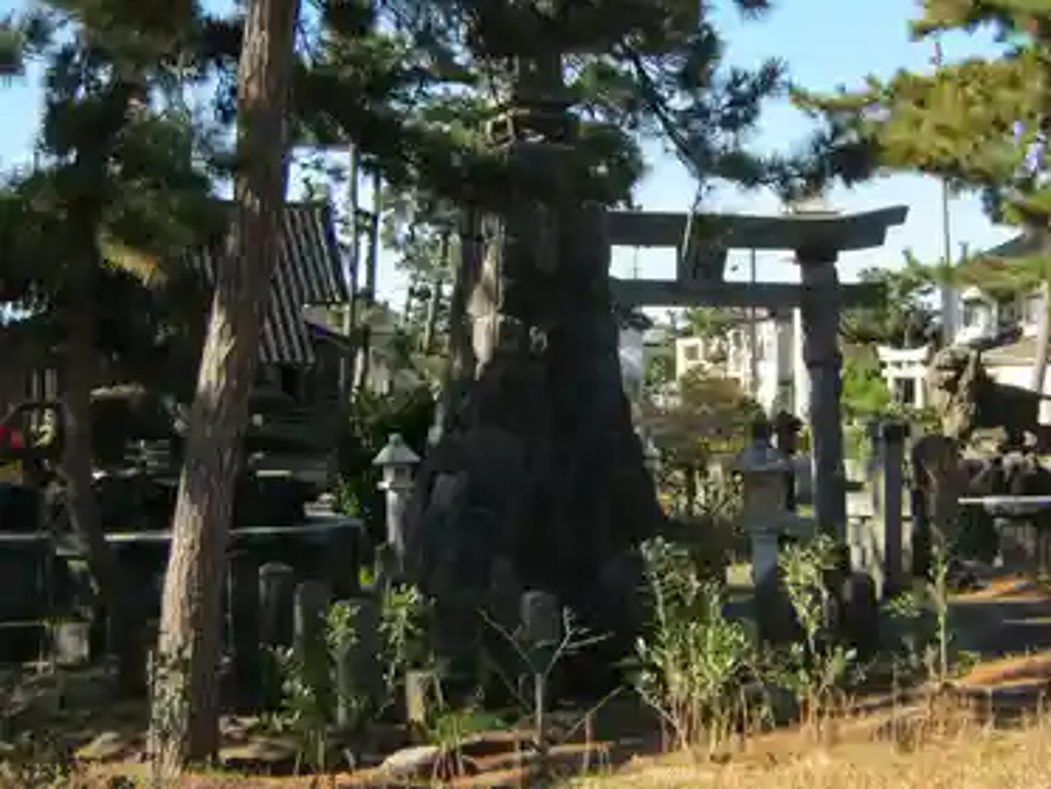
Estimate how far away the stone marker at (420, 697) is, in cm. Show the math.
Opposite edges: (420, 668), (420, 725)
Physical size across the line of sight ≈ 27.1 cm
Size in pixels = 725 - 668 = 57 px
Focal length ≈ 1600 px
Depth = focal length · physical size / size in pixels = 1600 · 27.1 / 57 = 760.7 cm
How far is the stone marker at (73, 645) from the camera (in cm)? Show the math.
Opposite edges: (71, 620), (71, 665)
Physical size across the line of sight ≈ 29.4 cm
Size in pixels = 665 - 620 = 45 px
Depth = focal length · physical size / size in pixels = 1600 · 29.4 / 45 = 1045.3 cm
